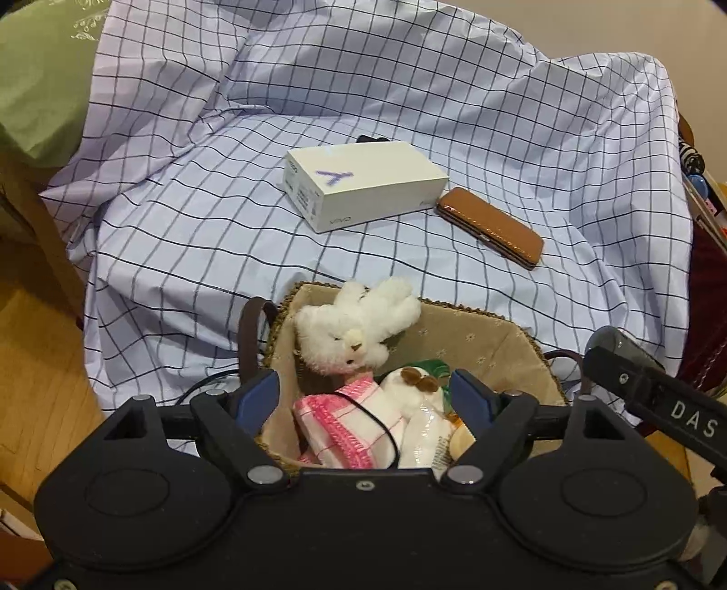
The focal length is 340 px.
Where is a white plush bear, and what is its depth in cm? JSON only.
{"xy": [350, 331], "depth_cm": 24.2}
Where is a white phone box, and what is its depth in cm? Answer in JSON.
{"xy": [363, 186], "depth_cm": 32.0}
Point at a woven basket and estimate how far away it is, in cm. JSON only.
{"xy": [481, 349], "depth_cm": 31.6}
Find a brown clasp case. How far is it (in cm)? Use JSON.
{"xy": [492, 231], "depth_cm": 38.4}
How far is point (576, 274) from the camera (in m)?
0.393
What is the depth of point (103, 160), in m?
0.289
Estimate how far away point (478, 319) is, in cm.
30.7
